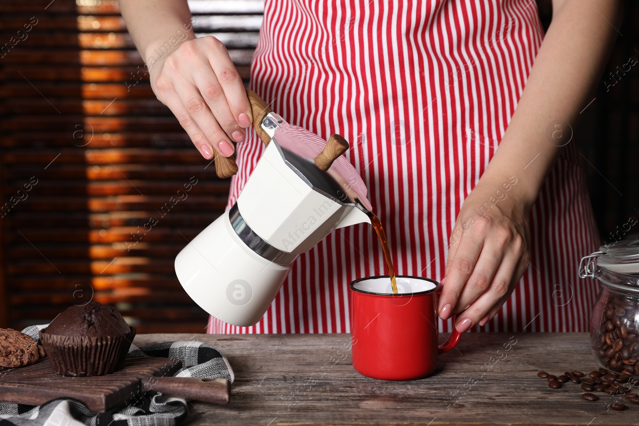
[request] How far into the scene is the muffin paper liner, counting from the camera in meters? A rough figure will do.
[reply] about 0.66 m
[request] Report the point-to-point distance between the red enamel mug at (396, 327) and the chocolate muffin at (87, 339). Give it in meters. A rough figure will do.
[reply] about 0.25 m
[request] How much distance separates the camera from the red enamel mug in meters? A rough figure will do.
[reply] about 0.69 m
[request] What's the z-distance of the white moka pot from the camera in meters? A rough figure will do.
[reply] about 0.67 m
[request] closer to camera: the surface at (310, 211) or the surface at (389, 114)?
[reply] the surface at (310, 211)
